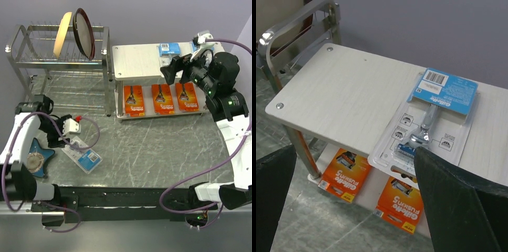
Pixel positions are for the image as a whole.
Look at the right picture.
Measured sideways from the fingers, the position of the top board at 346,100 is 2 cm to the left.
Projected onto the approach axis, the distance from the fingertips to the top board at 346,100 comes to 16 cm.
